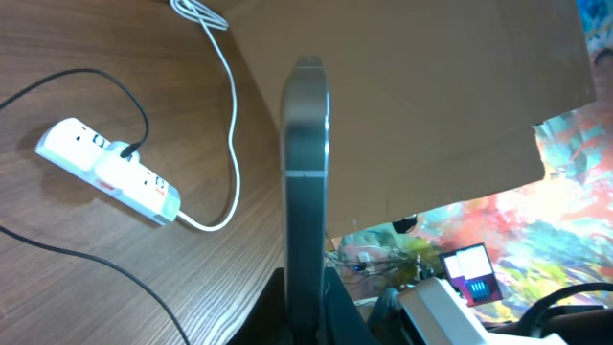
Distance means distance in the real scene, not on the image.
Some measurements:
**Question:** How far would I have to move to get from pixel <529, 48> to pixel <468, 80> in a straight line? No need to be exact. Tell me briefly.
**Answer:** Looks like 148 mm.

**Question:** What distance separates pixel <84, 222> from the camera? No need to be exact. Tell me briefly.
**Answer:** The camera is 407 mm from pixel <84, 222>.

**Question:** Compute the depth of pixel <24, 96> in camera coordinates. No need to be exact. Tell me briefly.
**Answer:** Roughly 392 mm from the viewpoint.

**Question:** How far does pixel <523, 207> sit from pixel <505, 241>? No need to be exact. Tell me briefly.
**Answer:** Looks like 290 mm.

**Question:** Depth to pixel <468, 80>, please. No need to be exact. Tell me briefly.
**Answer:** The depth is 795 mm.

